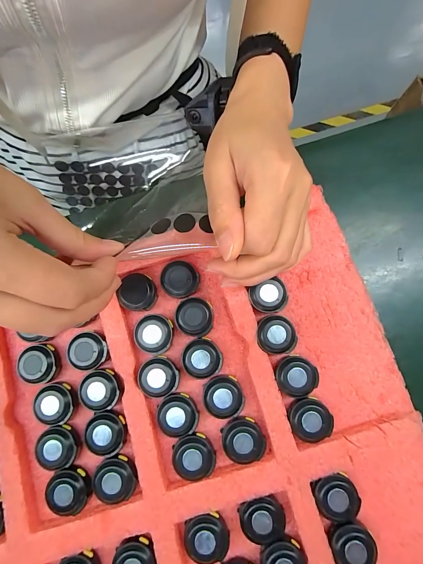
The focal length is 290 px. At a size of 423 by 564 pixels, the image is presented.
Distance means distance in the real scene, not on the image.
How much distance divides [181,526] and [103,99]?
352 millimetres

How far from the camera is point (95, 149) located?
317 mm

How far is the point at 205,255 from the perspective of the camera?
239 mm

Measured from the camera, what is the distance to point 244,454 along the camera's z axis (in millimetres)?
203

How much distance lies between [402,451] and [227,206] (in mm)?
211

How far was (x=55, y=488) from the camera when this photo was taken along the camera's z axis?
203 mm

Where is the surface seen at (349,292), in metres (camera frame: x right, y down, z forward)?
(0.110, 0.009, 0.228)

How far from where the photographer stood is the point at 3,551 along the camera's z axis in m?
0.198

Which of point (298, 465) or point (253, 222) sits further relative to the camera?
point (298, 465)

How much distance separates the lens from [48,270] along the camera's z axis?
0.413 ft

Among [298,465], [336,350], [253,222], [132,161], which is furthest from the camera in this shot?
[132,161]

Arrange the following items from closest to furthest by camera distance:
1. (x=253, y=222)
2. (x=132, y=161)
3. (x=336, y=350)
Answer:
1. (x=253, y=222)
2. (x=336, y=350)
3. (x=132, y=161)

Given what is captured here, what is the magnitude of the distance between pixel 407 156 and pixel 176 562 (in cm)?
37.2

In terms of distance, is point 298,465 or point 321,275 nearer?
point 298,465

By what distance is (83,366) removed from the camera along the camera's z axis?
0.217 meters

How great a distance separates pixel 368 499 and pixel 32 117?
403 millimetres

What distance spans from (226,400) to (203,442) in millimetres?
35

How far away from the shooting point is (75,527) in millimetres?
200

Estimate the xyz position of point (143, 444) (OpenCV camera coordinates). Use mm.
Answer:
(-49, 118, 207)

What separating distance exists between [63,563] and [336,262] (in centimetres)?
29.7

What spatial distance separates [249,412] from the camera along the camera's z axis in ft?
0.717

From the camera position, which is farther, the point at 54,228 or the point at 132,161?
the point at 132,161

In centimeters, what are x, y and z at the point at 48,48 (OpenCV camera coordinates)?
(-12.1, -17.3, 21.2)
